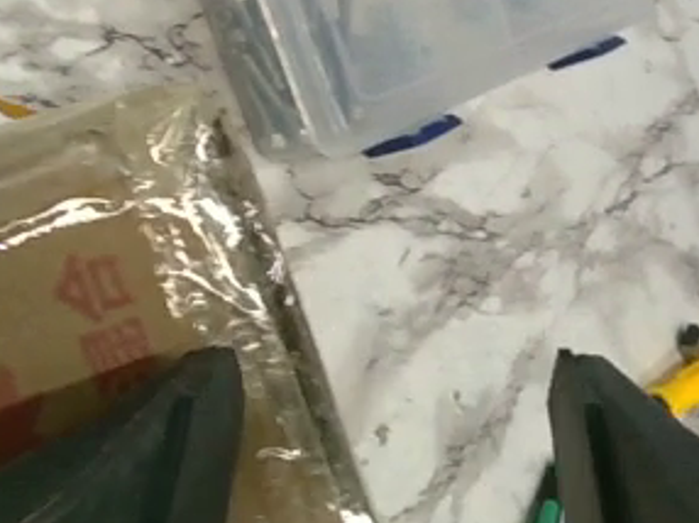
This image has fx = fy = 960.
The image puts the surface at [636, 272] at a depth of 46.6 cm.
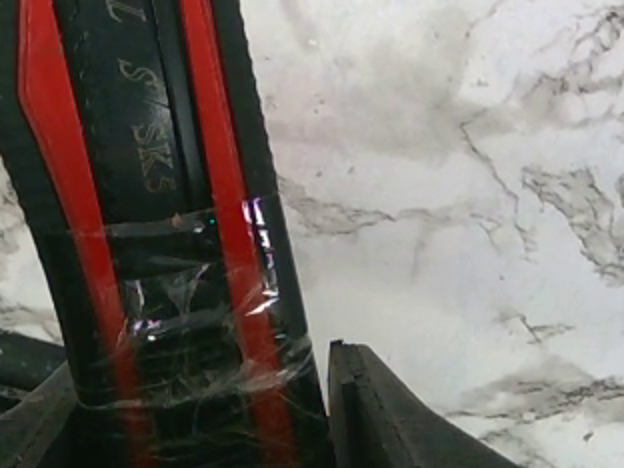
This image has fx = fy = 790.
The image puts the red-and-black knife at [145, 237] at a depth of 9.5 cm.
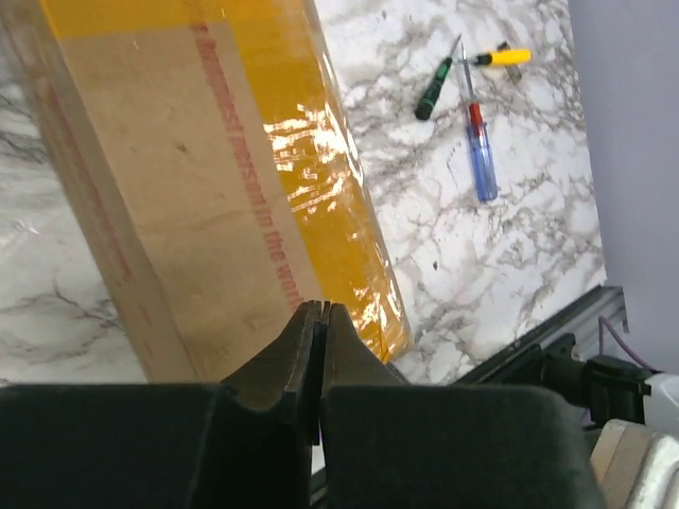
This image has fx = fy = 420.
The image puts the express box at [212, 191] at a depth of 17.9 cm.
